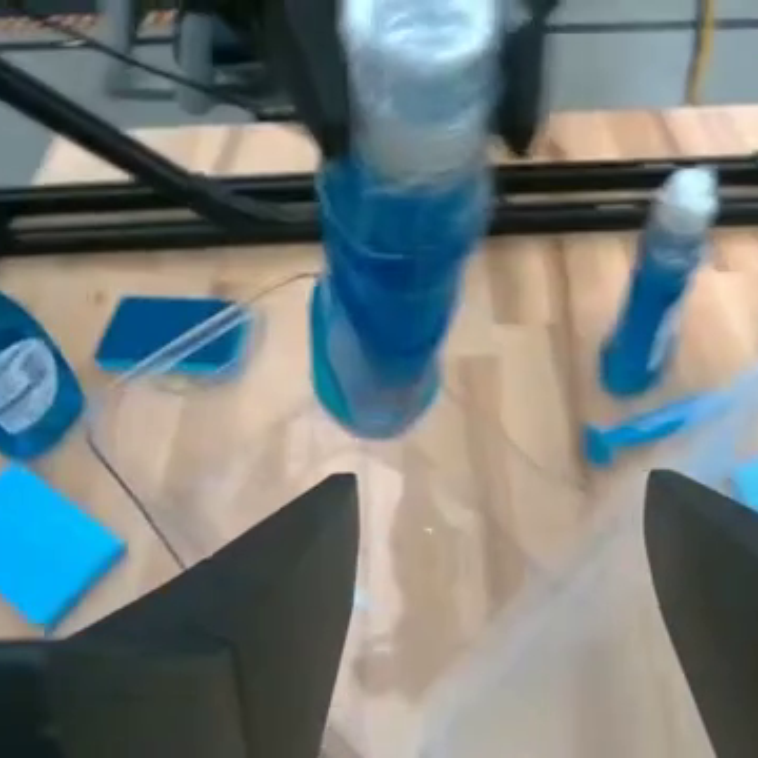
My camera shows the blue sponge at (20,535); should I move up or down in this frame to point straight at it? -> As shown by the wrist cam, the gripper reaches the blue sponge at (20,535) in aim by moving down.
Is the blue sponge at (20,535) left or right of the gripper, and by how much in centimetres? -> Measured sideways from the fingers, the position of the blue sponge at (20,535) is 27.3cm to the left.
After going 19cm forward, am I still short of the blue sponge at (20,535)? (yes/no) -> Yes.
